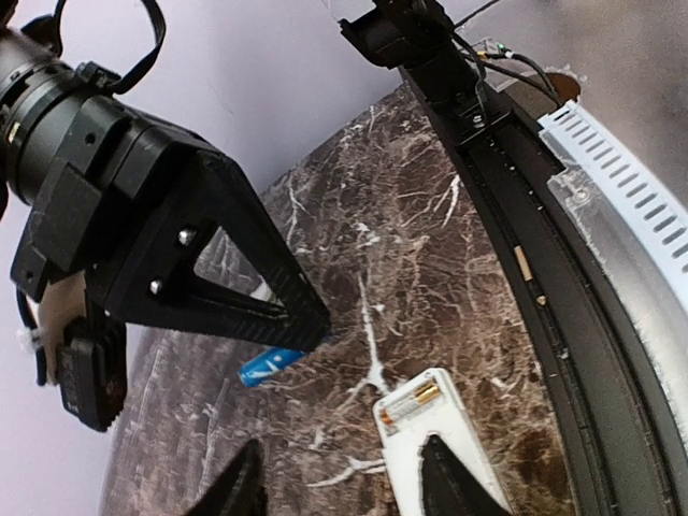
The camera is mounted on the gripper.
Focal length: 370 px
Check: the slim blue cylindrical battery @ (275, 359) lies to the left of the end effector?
Yes
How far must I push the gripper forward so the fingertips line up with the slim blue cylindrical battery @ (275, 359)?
Ignoring sideways offset, the slim blue cylindrical battery @ (275, 359) is ahead of the fingertips along the tool axis by 52 mm.
